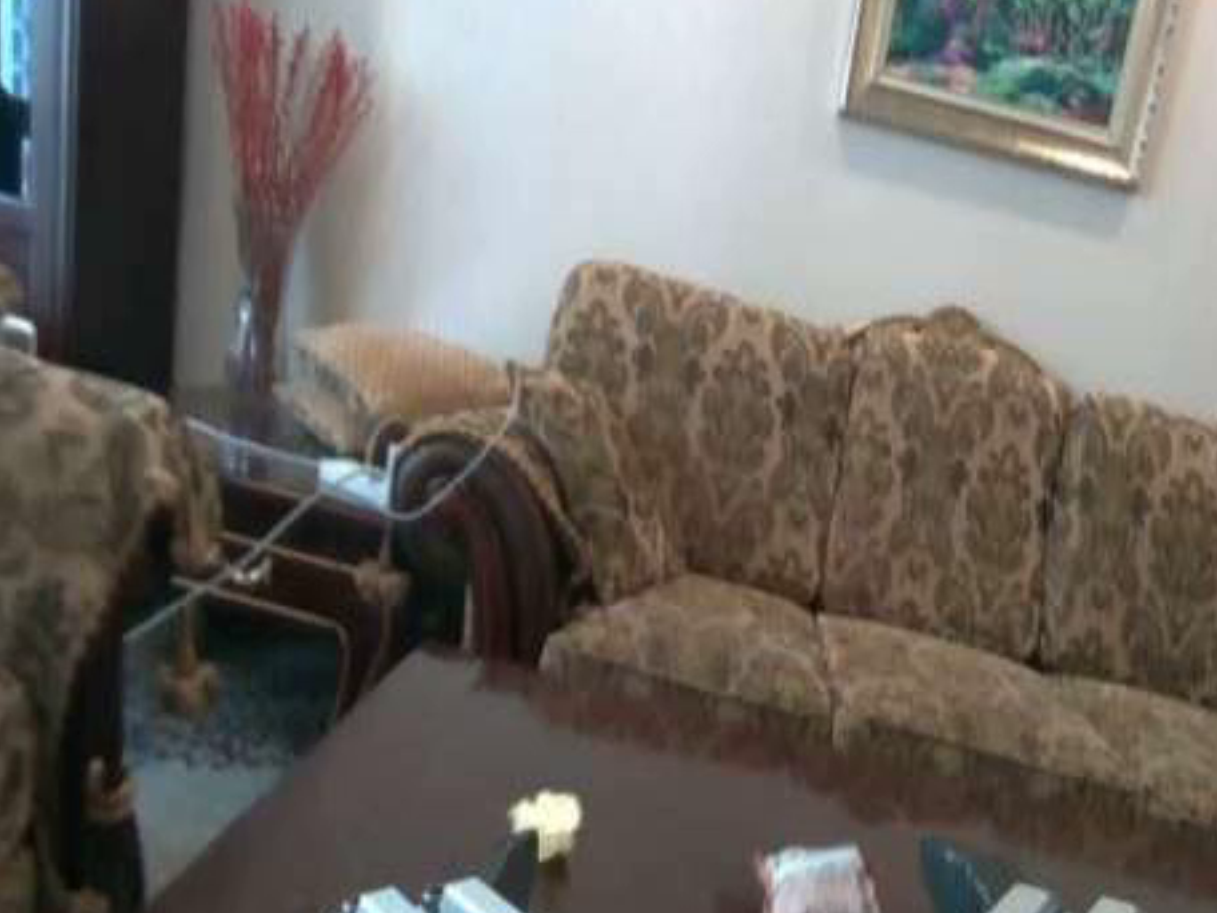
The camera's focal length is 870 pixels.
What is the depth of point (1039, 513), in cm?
210.9
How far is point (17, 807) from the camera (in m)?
0.974
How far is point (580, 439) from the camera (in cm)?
171.9
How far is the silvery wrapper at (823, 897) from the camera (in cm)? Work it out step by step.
True span ~ 9.8 cm
Opposite edges: (762, 900), (877, 896)
Span in pixels = sqrt((877 - 762)**2 + (900 - 896)**2) = 115 px
Depth = focal length * true span / span in pixels = 870 * 9.8 / 115 = 74.1 cm
